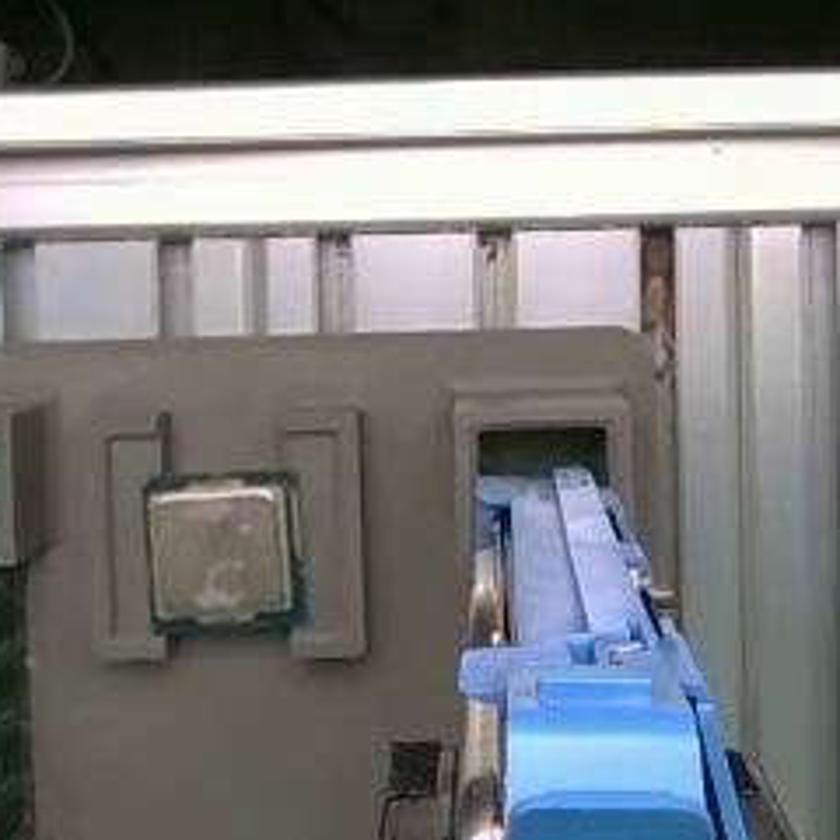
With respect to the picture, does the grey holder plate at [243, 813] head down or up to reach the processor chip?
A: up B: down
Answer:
A
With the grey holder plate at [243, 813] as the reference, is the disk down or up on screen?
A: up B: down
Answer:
A
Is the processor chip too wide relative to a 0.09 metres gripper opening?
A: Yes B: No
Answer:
B
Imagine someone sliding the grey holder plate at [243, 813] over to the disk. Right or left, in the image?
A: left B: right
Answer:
B
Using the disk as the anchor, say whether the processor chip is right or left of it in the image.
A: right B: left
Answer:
B
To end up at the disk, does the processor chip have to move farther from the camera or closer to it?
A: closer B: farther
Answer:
A
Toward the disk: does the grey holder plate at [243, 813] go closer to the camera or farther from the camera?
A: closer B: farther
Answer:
A
